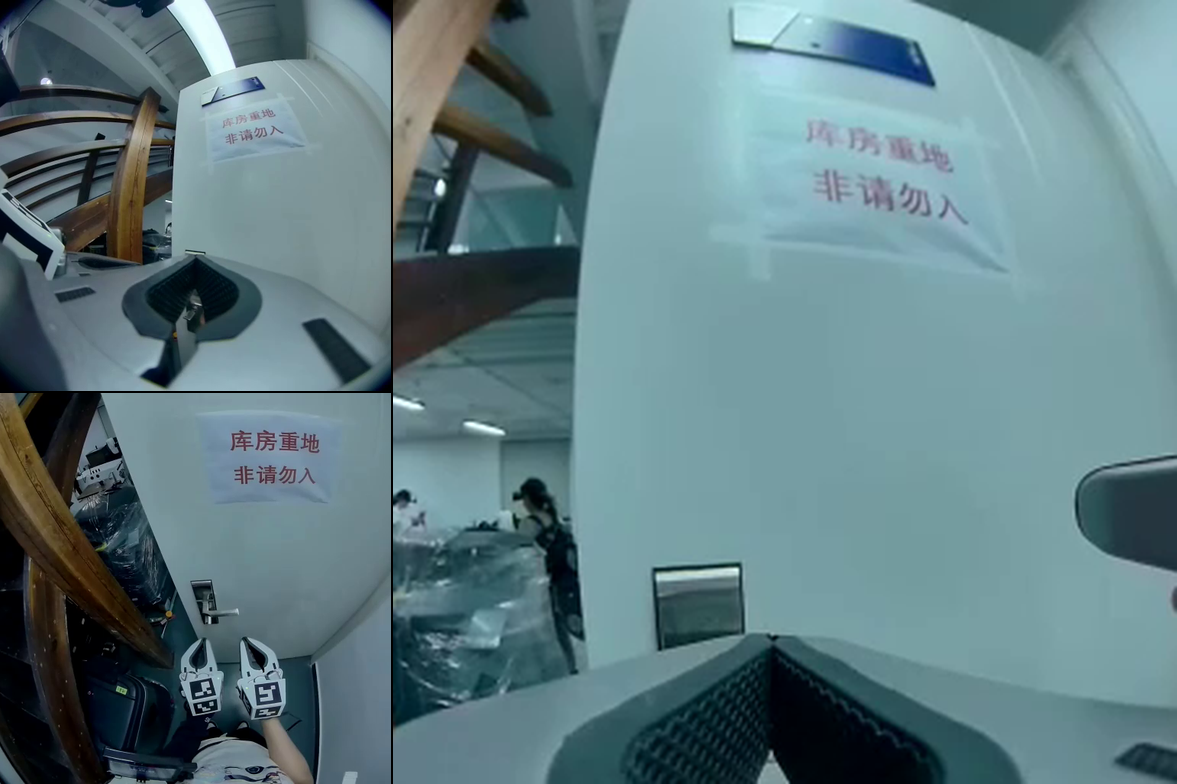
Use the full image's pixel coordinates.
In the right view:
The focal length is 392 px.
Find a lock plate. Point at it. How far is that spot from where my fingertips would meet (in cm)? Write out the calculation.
Where the fingertips would meet: pixel (792, 629), depth ≈ 11.0 cm
Lock plate: pixel (698, 605), depth ≈ 28.4 cm
Forward = object depth - fingertip depth = 28.4 - 11.0 = 17.4 cm
Right of the fingertips ≈ -5.8 cm
Down from the fingertips ≈ 6.7 cm
Distance = √(forward² + right² + down²) = √(17.4² + (-5.8)² + 6.7²) = 19.5 cm
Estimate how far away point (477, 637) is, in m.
0.688
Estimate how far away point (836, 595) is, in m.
0.310
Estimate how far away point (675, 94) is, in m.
0.324
